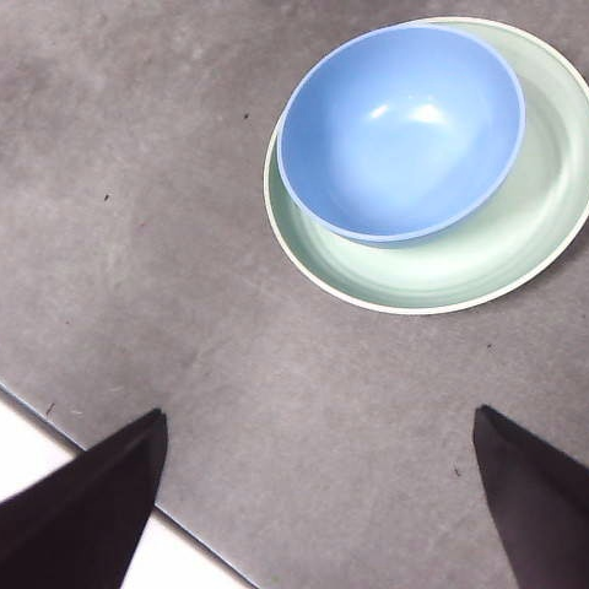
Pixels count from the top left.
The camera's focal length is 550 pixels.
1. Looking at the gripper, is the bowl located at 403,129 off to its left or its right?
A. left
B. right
B.
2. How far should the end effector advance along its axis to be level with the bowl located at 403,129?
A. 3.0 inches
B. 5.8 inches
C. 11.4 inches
C.
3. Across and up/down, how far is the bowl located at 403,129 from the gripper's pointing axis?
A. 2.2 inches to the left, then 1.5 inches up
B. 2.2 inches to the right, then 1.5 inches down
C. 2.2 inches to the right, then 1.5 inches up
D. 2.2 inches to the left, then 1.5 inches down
C.
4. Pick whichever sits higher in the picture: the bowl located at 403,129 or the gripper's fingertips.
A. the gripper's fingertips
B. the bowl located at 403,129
B.
